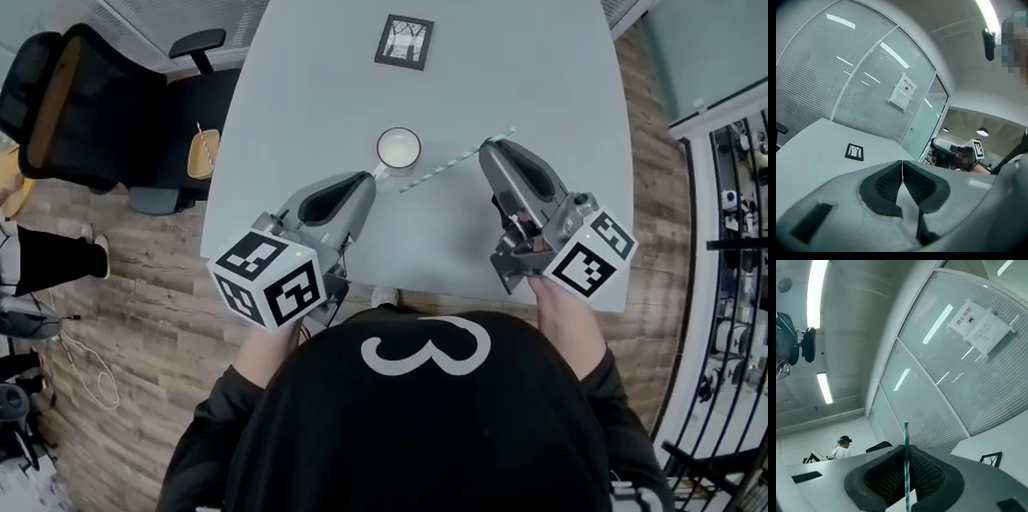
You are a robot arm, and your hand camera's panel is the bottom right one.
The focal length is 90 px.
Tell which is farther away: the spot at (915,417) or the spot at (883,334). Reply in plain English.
Farther: the spot at (883,334)
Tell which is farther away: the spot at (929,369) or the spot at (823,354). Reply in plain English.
Farther: the spot at (823,354)
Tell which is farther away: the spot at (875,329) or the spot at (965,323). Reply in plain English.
Farther: the spot at (875,329)
